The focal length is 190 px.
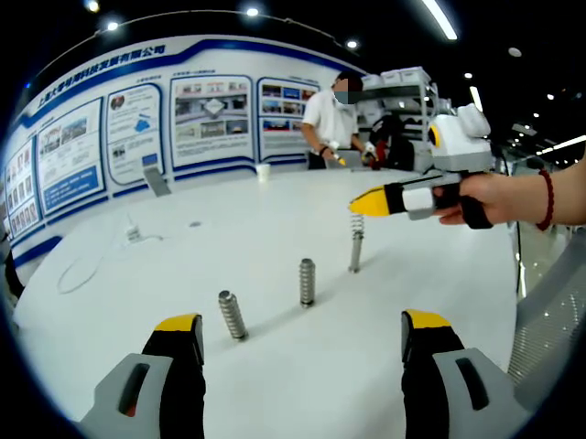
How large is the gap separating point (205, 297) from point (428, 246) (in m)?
0.372

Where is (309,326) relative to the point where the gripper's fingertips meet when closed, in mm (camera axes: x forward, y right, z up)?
(58, 7, -43)

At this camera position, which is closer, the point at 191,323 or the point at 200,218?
the point at 191,323

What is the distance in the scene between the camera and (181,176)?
5.829ft

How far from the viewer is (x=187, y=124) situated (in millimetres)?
1607

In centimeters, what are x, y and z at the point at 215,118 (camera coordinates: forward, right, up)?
(176.0, -90.4, 116.0)

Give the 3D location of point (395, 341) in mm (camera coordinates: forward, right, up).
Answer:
(143, 92, -111)

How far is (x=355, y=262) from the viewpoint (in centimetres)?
24.8

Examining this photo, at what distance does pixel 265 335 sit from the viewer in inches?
6.45

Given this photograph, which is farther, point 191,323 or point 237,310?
point 237,310

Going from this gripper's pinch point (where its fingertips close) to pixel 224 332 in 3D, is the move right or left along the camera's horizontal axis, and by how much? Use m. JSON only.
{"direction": "left", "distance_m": 0.077}

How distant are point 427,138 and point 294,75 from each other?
1.854 metres

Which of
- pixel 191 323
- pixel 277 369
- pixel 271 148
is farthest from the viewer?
pixel 271 148

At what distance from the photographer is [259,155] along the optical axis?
222.2 cm

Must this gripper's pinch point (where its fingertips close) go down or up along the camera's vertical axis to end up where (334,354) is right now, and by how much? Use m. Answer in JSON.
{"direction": "down", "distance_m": 0.056}

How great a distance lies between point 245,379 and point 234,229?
32.7 centimetres

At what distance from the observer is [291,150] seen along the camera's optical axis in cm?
243.8

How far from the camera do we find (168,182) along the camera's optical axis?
1.710 meters

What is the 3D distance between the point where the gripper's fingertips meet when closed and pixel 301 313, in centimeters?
8.4

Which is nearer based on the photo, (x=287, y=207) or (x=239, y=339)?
(x=239, y=339)

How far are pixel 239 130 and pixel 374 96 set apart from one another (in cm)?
198.3

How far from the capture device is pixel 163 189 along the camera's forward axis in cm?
112.5

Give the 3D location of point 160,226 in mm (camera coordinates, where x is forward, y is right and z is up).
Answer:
(436, -377, -6)

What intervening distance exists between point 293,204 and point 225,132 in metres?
1.822

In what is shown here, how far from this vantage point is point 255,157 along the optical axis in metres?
2.202

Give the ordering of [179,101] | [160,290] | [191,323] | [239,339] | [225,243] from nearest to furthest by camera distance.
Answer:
1. [191,323]
2. [239,339]
3. [160,290]
4. [225,243]
5. [179,101]

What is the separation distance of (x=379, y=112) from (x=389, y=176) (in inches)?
67.62
